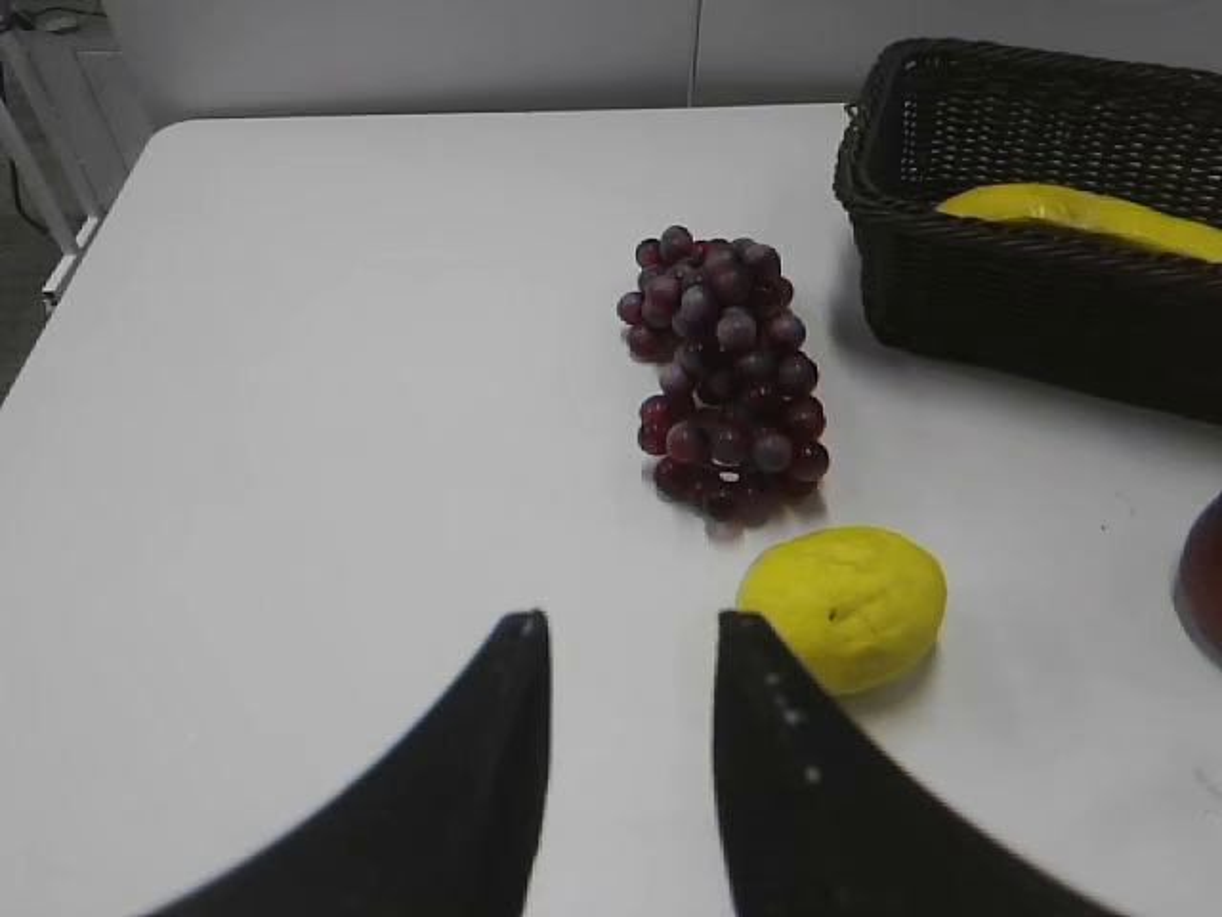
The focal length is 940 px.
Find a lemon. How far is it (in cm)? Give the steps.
Pixel: (844, 606)
Endpoints: (790, 539), (922, 663)
Apparent size = √((922 − 790)² + (663 − 539)²) = 181 px
Actual size ≈ 6.1 cm
Distance = focal length × actual size ÷ apparent size = 940 × 6.1 ÷ 181 = 31.7 cm
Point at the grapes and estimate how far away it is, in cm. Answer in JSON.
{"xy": [726, 392], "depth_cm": 40.0}
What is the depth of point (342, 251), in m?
0.550
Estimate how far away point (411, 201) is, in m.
0.582
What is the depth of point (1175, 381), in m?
0.419
